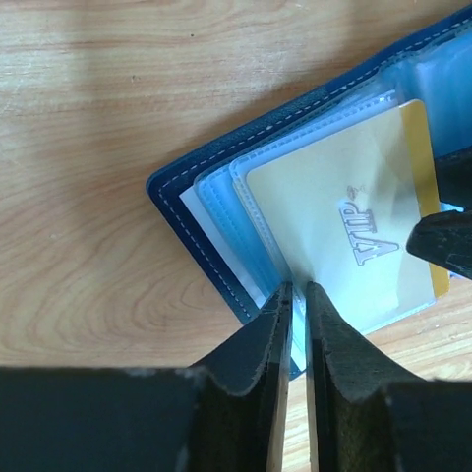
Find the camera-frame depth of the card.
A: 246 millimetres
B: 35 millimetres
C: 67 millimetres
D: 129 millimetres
D

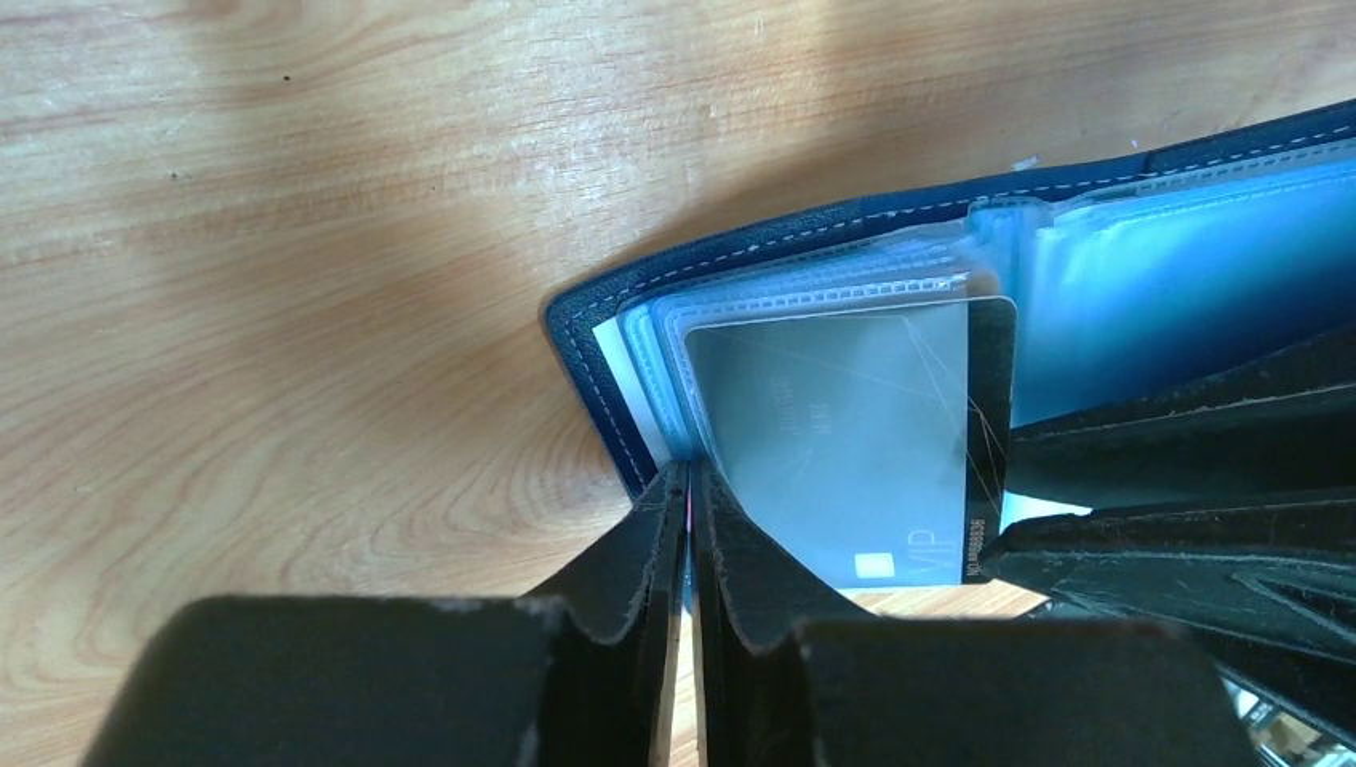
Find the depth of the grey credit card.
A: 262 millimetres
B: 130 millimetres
B

